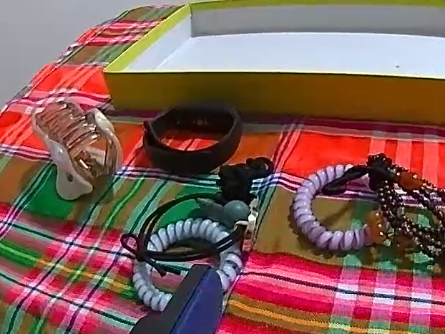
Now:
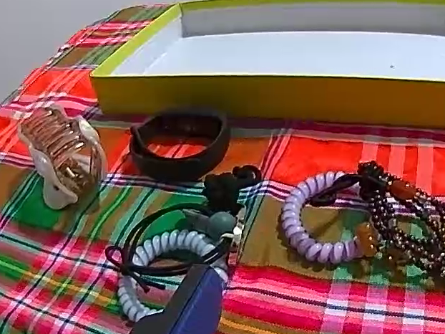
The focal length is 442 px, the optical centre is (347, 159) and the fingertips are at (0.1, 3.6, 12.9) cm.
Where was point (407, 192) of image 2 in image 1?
[414, 183]
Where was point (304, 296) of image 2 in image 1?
[315, 281]
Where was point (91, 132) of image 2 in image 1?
[107, 124]
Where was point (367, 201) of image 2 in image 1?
[376, 192]
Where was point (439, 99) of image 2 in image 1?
[444, 96]
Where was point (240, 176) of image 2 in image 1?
[253, 167]
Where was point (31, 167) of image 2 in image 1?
[45, 159]
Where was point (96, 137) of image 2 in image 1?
[111, 129]
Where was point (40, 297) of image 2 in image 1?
[54, 283]
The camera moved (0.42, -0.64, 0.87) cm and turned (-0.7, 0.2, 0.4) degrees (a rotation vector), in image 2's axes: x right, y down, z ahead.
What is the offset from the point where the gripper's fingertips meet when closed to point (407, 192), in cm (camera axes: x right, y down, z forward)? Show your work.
Same point in image 1: (414, 183)
Lens distortion: small
Corrected for the turn = (414, 183) rotated by (0.7, -0.2, -0.4) degrees = (413, 177)
Parallax in y = 177 - 192 = -15 px
Pixels from centre = 177 - 159 = 18 px
Depth = (focal length × move down - pixels from centre × move ahead) / parallax = (442 × (-0.64) - 18 × 0.87) / (-15) = (-282.88 - 15.66) / (-15) = -298.54 / (-15) = 19.9 cm
Right of the camera = (x - centre x) × depth / focal length = (407 - 347) × 19.9 / 442 = 2.7 cm
Down from the camera = (y - centre y) × depth / focal length = (192 - 159) × 19.9 / 442 = 1.5 cm
From the fingertips = (right, down, depth) - fingertips = (2.7, 1.5, 19.9) - (0.1, 3.6, 12.9) = (2.6, -2.1, 7.0) cm
Would closing now pinch that exact spot? no
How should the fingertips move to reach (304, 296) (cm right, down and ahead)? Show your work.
Same point in image 1: (315, 281)
Lens distortion: small
Corrected for the turn = (315, 281) rotated by (0.7, -0.2, -0.4) degrees = (314, 275)
Parallax in y = 275 - 296 = -21 px
Pixels from centre = 275 - 159 = 116 px
Depth = (focal length × move down - pixels from centre × move ahead) / parallax = (442 × (-0.64) - 116 × 0.87) / (-21) = (-282.88 - 100.92) / (-21) = -383.8 / (-21) = 18.3 cm
Right of the camera ≈ -1.8 cm
Down from the camera ≈ 5.9 cm
From the fingertips = (right, down, depth) - fingertips = (-1.8, 5.9, 18.3) - (0.1, 3.6, 12.9) = (-1.9, 2.3, 5.4) cm
Would closing now pinch that exact spot? no
